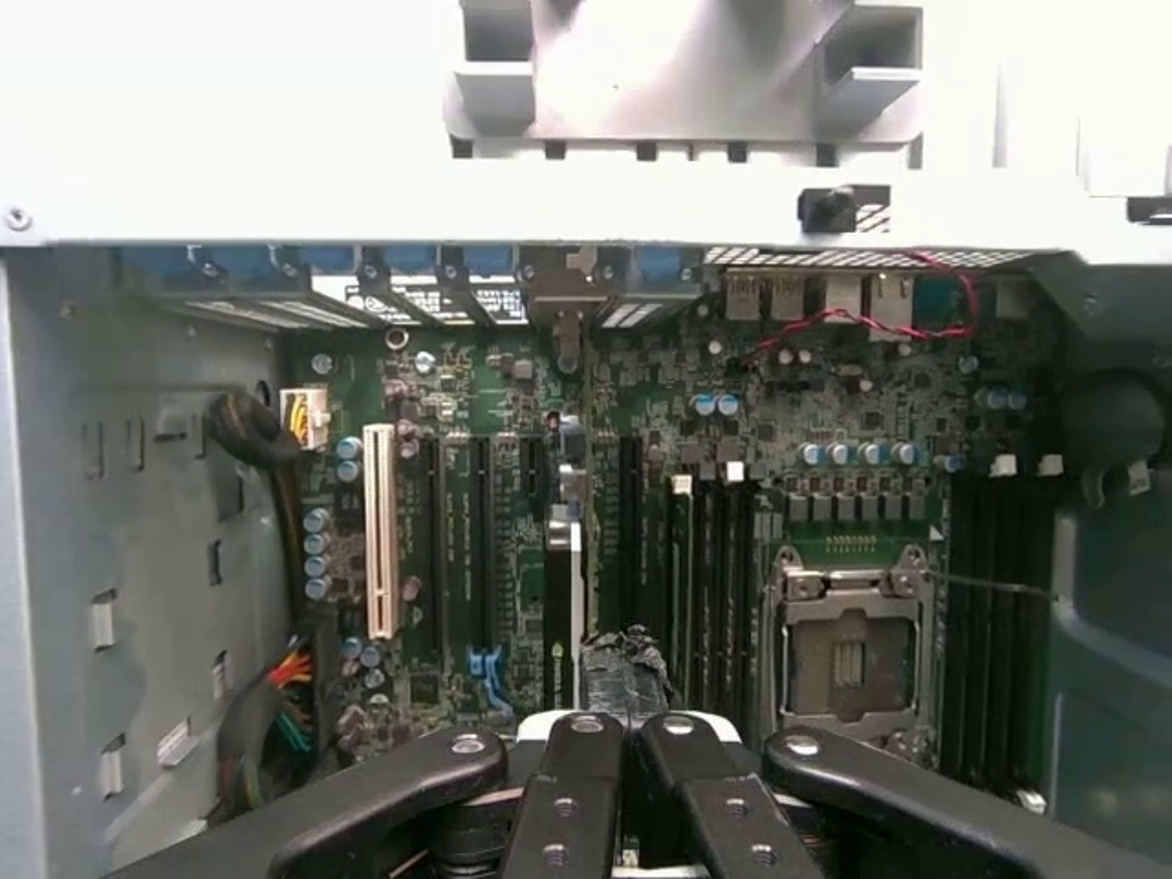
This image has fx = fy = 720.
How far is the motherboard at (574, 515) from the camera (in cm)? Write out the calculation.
Physical span ≈ 27.1 cm
Opposite edges: (306, 513), (949, 519)
Span in the image = √((949 - 306)² + (519 - 513)²) = 643 px
Depth = focal length × physical span / span in the image = 720 × 27.1 / 643 = 30.3 cm
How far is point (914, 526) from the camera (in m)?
0.310
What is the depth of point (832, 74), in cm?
29.7
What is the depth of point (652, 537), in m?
0.303
